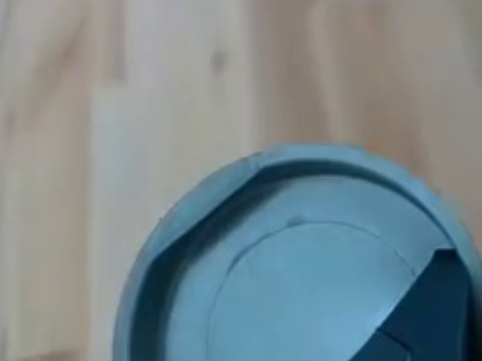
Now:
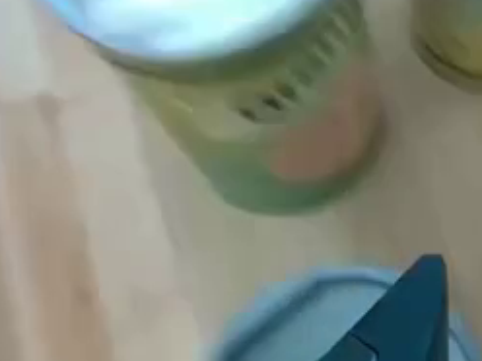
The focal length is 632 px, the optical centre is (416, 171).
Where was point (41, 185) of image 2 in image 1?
[372, 77]
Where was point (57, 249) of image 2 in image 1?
[388, 142]
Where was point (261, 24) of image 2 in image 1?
out of view
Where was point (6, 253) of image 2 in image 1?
[334, 138]
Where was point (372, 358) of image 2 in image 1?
on the gripper
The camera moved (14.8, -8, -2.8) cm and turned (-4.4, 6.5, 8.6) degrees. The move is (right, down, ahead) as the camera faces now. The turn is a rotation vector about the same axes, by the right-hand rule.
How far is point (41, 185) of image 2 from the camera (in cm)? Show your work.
Match in image 1: (372, 77)
Lens distortion: small
With the camera's turn undone = (372, 77) rotated by (4.4, -6.5, -8.6) degrees = (280, 38)
Shift in x = 280 − 41 = 239 px
Pixels from centre = 280 − 416 = -136 px
Depth = (focal length × move right − pixels from centre × move ahead) / shift = (632 × 14.8 − (-136) × (-2.8)) / 239 = (9353.6 − 380.8) / 239 = 8972.8 / 239 = 37.5 cm
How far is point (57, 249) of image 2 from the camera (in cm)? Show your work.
Match in image 1: (388, 142)
Lens distortion: small
With the camera's turn undone = (388, 142) rotated by (4.4, -6.5, -8.6) degrees = (308, 103)
Shift in x = 308 − 57 = 251 px
Pixels from centre = 308 − 416 = -108 px
Depth = (focal length × move right − pixels from centre × move ahead) / shift = (632 × 14.8 − (-108) × (-2.8)) / 251 = (9353.6 − 302.4) / 251 = 9051.2 / 251 = 36.1 cm
